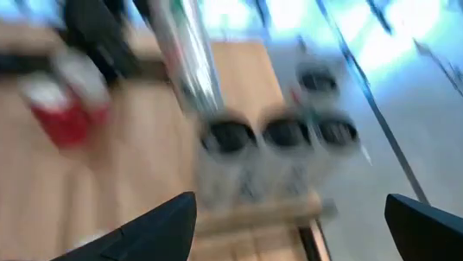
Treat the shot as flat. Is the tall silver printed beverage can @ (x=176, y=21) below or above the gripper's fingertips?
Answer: In the shot, the tall silver printed beverage can @ (x=176, y=21) is above the gripper's fingertips.
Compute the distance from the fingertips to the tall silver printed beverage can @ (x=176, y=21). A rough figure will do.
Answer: Around 10 inches to the tall silver printed beverage can @ (x=176, y=21).
